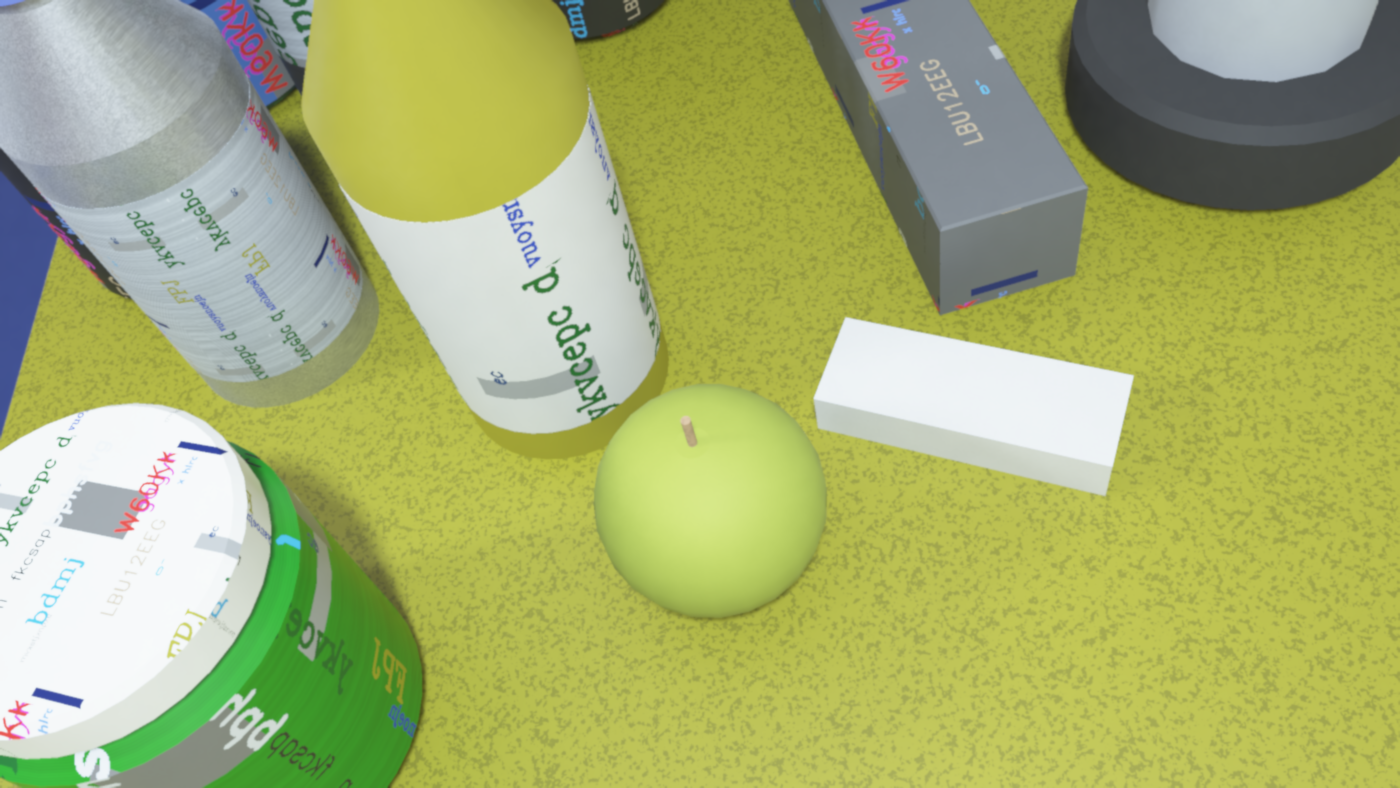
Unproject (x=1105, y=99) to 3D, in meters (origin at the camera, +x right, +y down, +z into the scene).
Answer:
(0.127, -0.092, 0.371)

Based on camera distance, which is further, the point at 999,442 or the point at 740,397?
the point at 999,442

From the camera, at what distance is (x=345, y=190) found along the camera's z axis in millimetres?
283

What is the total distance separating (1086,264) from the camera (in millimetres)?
371

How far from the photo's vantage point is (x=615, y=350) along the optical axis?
335 millimetres

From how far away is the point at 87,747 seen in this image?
23.1 cm

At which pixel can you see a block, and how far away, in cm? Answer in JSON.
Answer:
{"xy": [974, 404], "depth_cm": 33.0}

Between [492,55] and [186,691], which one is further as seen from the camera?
[492,55]

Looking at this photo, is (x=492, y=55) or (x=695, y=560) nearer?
(x=492, y=55)

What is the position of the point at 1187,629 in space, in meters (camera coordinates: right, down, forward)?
(0.124, 0.060, 0.301)

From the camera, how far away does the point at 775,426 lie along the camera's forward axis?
29.6cm

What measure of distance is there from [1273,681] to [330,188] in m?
0.354

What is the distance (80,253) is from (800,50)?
268 millimetres

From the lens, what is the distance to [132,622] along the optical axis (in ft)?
0.760

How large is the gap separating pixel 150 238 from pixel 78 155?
0.031 metres

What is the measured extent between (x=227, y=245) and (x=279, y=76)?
162mm

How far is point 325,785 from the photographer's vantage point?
0.925 feet

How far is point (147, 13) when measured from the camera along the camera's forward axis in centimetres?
30.3
